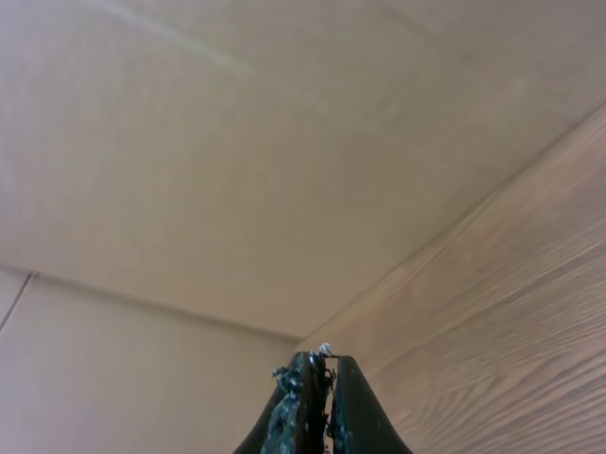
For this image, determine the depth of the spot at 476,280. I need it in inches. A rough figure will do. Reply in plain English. From the viewpoint of this photo, the spot at 476,280 is 23 inches away.
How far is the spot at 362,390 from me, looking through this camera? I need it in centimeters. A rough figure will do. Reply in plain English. In this image, the depth of the spot at 362,390 is roughly 7 centimeters.
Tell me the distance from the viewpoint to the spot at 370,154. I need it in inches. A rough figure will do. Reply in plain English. Seen from the camera, the spot at 370,154 lies at a depth of 22 inches.
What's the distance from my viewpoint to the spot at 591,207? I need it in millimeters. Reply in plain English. Relative to the camera, the spot at 591,207 sits at a depth of 445 millimeters.
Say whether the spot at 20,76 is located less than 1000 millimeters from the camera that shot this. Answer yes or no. Yes
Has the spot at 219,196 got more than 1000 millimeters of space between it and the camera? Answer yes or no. No
